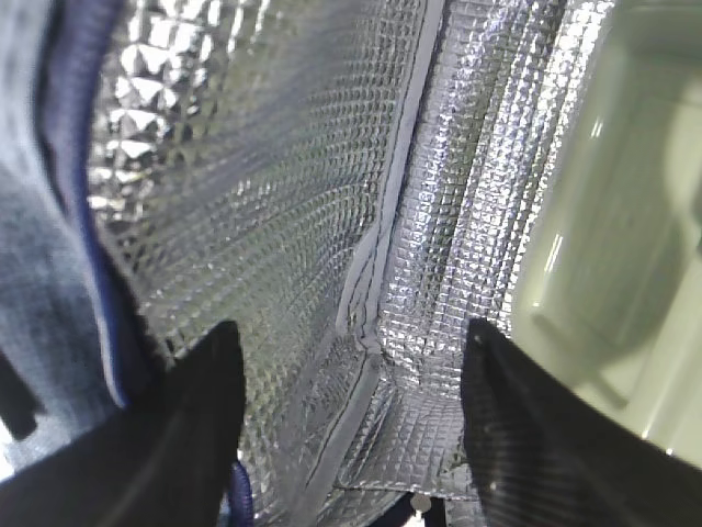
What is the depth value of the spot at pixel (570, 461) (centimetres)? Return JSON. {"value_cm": 6.9}
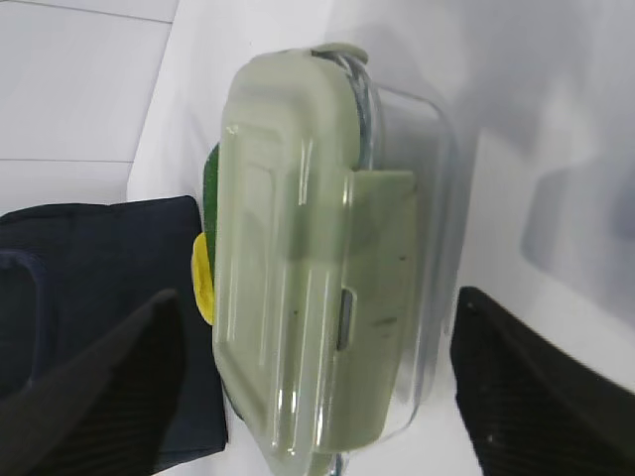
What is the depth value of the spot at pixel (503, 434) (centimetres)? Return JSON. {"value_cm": 9.2}
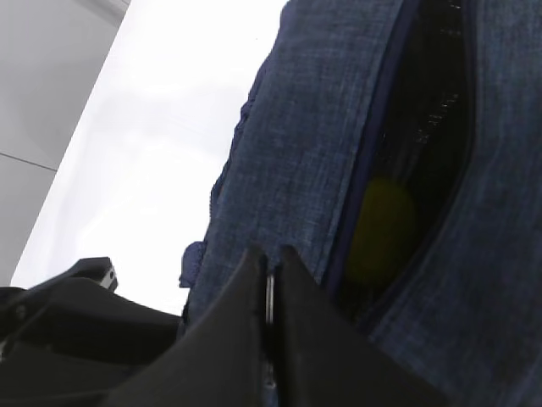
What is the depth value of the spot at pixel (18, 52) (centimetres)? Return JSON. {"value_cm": 74.0}
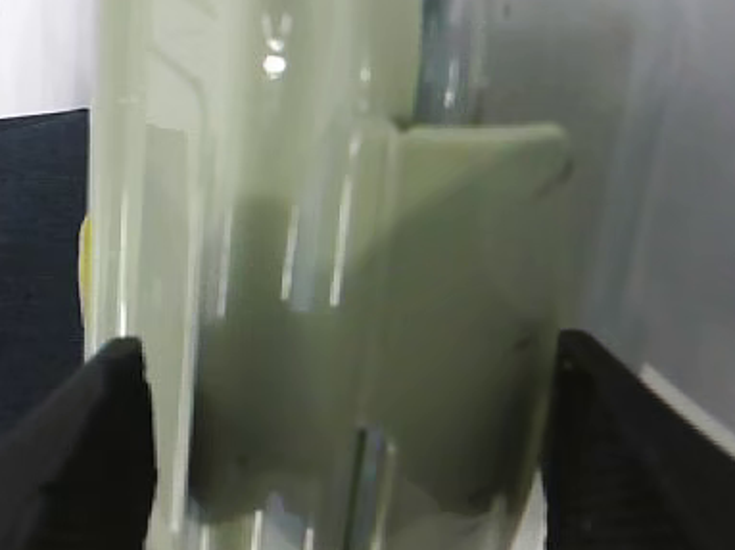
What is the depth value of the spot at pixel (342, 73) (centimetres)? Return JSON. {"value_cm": 8.5}
